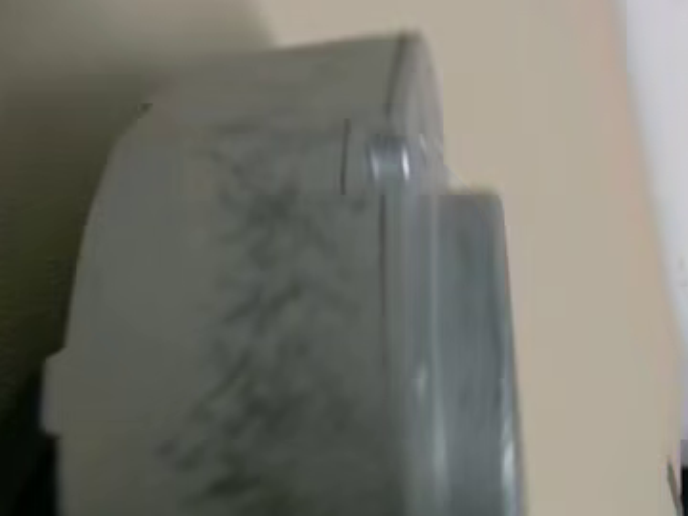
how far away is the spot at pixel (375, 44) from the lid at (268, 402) 1.6 inches
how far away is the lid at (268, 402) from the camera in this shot 2.3 inches
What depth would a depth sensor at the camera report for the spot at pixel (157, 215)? 2.6 inches
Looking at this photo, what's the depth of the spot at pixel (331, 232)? 2.4 inches
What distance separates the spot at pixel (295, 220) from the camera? 2.5 inches
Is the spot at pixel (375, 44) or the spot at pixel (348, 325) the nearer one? The spot at pixel (348, 325)
